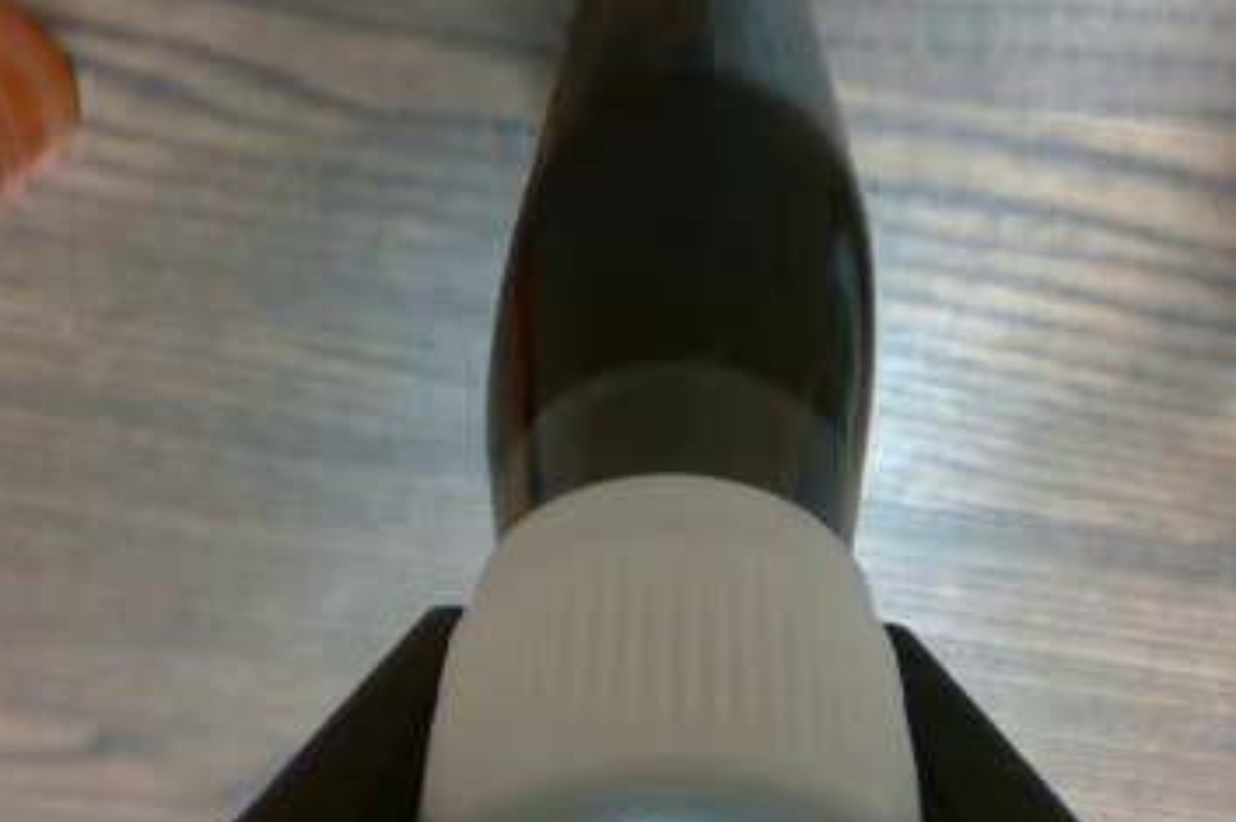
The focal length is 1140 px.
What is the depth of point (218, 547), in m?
0.206
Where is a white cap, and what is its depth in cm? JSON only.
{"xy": [670, 753], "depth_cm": 5.8}
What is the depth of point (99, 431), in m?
0.194
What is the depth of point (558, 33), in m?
0.154
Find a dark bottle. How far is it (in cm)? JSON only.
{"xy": [684, 327], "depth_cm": 9.0}
